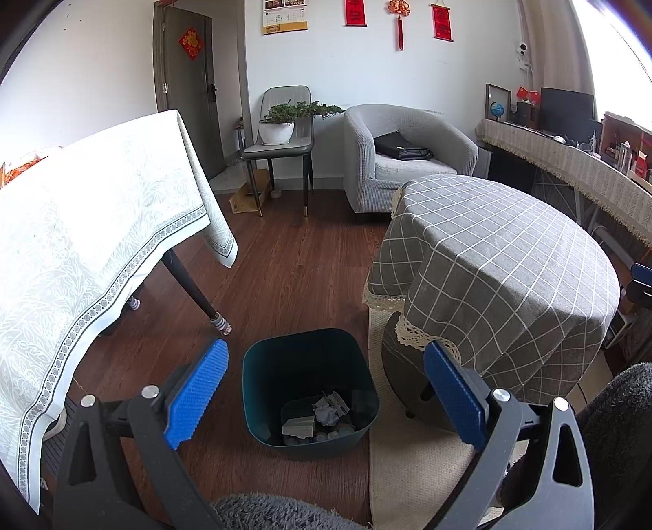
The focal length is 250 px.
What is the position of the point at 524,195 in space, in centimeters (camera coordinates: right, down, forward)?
(52.3, -19.6, 47.6)

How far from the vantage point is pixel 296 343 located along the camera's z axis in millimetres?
492

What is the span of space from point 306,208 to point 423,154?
2.561ft

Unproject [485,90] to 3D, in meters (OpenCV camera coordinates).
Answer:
(1.207, -1.339, 1.202)

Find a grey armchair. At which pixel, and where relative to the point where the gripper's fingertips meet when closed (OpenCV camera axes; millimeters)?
[406, 171], offset (412, -527, 1005)

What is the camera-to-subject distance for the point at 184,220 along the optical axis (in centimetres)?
47.0

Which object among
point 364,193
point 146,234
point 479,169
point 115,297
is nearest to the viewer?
point 115,297

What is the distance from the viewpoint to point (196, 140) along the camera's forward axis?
2.07 meters

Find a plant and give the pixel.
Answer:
(281,135)

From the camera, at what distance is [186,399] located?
0.231ft

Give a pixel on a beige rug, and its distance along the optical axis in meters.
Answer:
(412, 469), 0.447 meters

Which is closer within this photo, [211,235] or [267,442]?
[267,442]

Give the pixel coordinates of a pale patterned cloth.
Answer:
[82, 245]

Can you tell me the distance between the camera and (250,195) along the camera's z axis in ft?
5.72

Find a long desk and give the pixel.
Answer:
(571, 163)

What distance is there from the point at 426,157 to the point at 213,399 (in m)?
1.55

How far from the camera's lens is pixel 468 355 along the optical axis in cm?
27.2

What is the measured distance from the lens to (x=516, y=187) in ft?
4.50

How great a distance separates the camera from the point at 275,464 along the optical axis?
48.1 cm

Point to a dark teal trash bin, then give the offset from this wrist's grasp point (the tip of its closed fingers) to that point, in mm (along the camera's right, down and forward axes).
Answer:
(310, 387), offset (-36, 277, 481)

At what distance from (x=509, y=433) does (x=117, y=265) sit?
47.7 centimetres

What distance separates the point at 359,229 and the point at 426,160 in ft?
1.89

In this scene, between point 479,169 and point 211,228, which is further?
point 479,169
